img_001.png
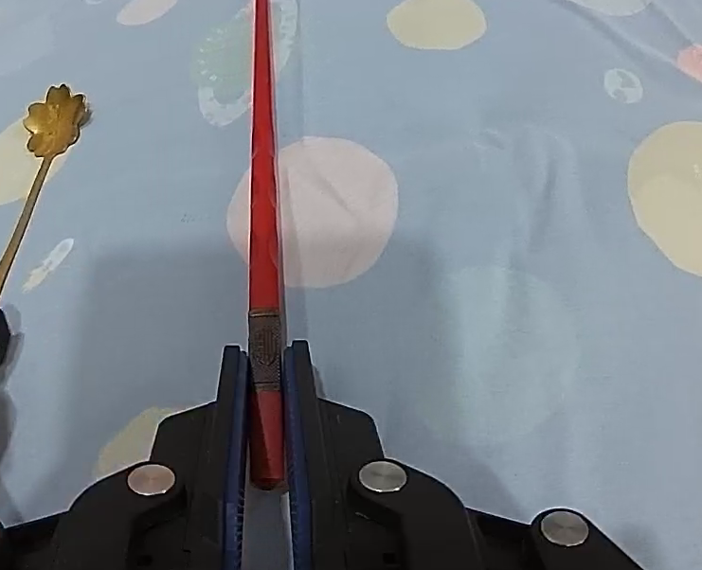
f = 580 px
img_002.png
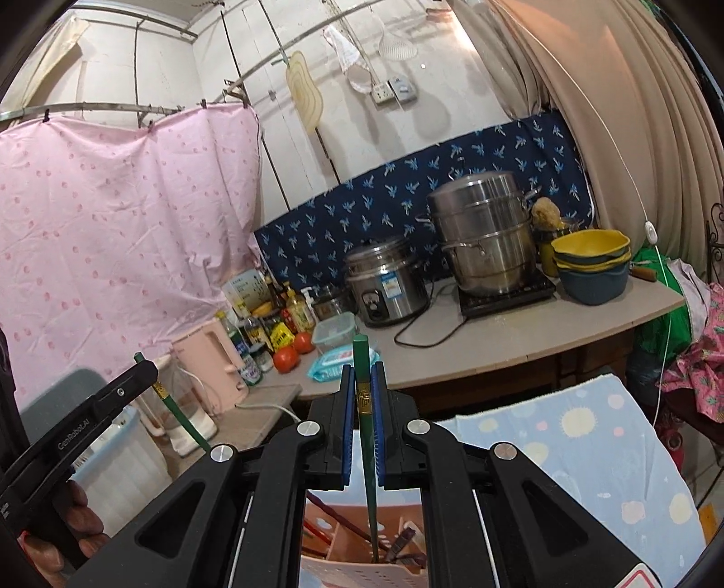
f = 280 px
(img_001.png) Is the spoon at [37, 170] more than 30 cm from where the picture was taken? no
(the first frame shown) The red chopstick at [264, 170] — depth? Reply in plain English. It's roughly 15.7 cm from the lens.
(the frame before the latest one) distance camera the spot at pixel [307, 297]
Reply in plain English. I'd estimate 14.0 cm.
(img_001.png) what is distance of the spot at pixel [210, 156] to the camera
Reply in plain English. Roughly 16.9 cm.
